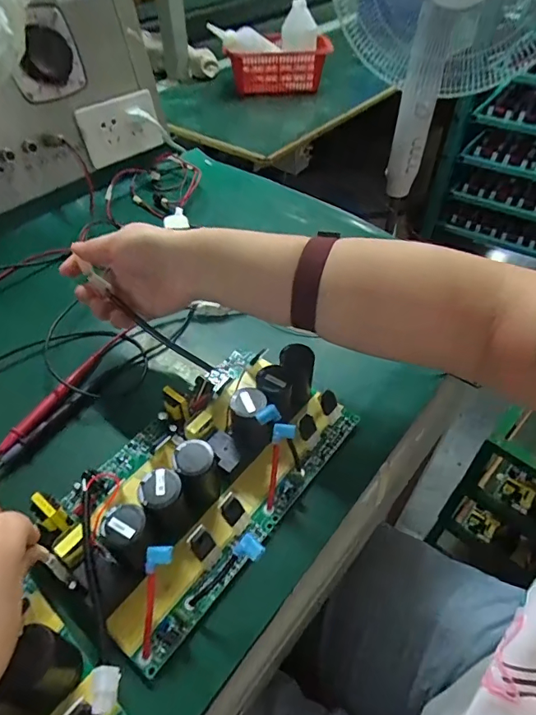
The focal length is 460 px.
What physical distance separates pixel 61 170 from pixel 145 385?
1.140ft

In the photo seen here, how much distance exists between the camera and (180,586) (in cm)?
31.4

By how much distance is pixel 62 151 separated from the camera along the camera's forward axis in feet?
1.91

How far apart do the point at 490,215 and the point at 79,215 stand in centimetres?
113.8

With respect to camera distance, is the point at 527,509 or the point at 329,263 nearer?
the point at 329,263

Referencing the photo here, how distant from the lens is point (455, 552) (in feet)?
3.18

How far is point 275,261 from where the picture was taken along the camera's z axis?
340 millimetres

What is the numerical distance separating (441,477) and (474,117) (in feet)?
2.91

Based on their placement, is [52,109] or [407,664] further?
[52,109]

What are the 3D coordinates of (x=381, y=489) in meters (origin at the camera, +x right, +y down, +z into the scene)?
(0.098, 0.113, 0.394)

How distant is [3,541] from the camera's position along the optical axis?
22.8 centimetres

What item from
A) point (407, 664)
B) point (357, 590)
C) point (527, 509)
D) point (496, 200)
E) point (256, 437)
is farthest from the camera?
point (496, 200)

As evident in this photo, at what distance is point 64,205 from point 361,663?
0.65m

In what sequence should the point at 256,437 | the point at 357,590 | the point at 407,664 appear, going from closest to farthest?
1. the point at 256,437
2. the point at 407,664
3. the point at 357,590

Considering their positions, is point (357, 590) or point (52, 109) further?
point (52, 109)

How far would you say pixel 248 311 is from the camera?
1.210ft

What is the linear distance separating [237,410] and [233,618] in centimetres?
14.0

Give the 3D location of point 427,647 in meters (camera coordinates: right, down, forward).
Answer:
(0.157, 0.286, 0.454)

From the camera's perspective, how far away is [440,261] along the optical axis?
0.32 meters

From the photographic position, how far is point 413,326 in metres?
0.32

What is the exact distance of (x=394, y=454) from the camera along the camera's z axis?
1.317ft

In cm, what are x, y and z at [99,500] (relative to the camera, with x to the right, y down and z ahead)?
(-12.7, 10.8, 34.8)

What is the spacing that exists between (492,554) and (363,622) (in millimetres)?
560
